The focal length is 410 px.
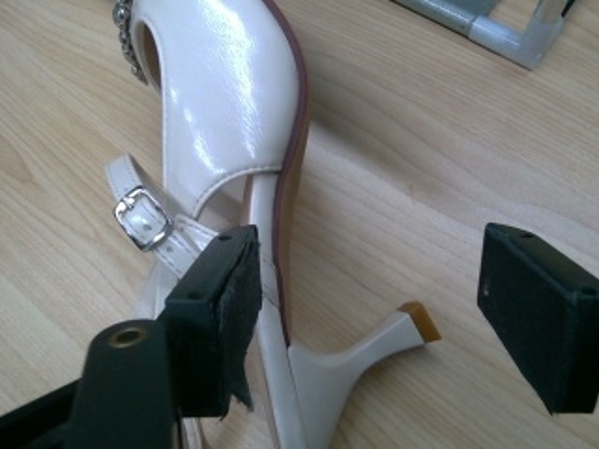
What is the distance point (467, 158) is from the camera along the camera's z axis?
17.9 cm

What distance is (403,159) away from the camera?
0.184m

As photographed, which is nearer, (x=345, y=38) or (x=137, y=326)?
(x=137, y=326)

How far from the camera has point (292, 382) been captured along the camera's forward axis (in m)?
0.119

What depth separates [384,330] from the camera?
0.146m

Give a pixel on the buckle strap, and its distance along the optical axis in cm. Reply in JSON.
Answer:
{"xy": [141, 219], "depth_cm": 11.4}

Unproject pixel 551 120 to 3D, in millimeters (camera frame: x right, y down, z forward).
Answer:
(117, -48, 178)

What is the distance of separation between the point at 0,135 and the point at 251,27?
0.170 metres

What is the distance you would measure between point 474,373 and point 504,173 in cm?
8.7

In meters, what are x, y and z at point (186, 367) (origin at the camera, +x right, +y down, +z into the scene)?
(-0.019, 0.024, 0.070)

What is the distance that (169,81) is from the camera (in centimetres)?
12.8

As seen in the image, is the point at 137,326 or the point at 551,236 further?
the point at 551,236

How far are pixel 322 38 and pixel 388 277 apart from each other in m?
0.130

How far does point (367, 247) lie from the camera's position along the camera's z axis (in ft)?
0.573

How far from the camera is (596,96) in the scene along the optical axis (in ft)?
0.583

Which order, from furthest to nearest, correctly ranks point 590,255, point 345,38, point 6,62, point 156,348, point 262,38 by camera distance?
point 6,62 → point 345,38 → point 590,255 → point 262,38 → point 156,348

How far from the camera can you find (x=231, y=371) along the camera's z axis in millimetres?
74

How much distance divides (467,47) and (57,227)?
0.218m
